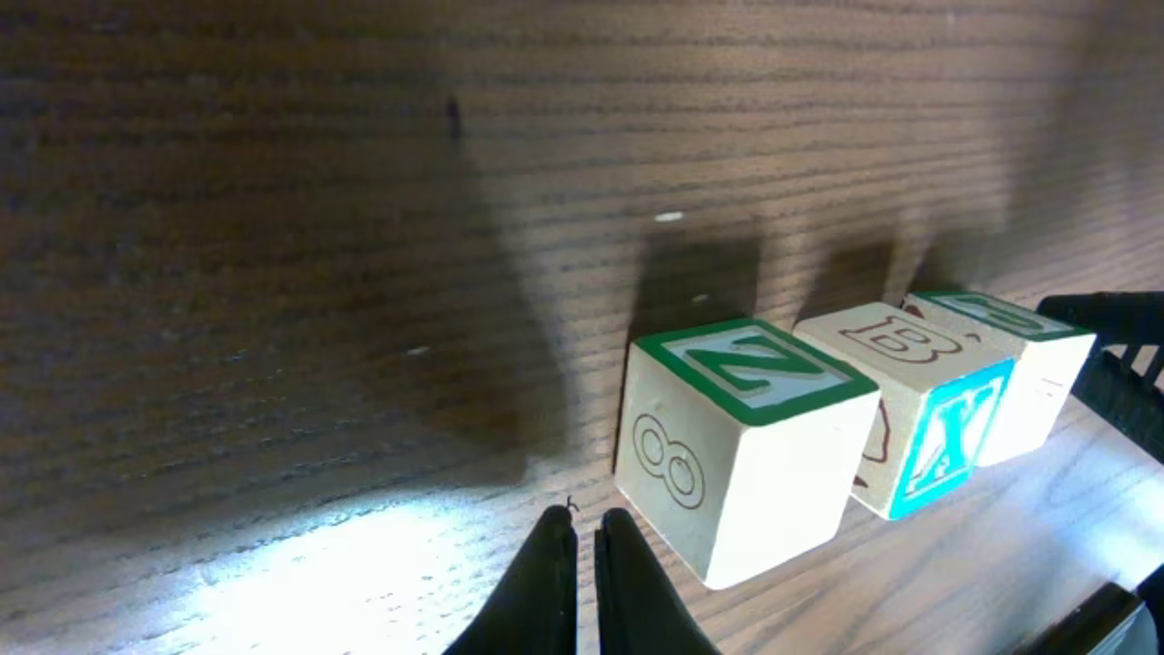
From the camera's view, the space between the cream cube at (x=750, y=410) and the pale block at (x=1048, y=344) lies on which side of the pale block at (x=1048, y=344), left or right?

left

To push the cream cube at (x=750, y=410) toward the pale block at (x=1048, y=344), which side of the cream cube at (x=750, y=410) does my hand go on, left or right, from the camera's view?

left

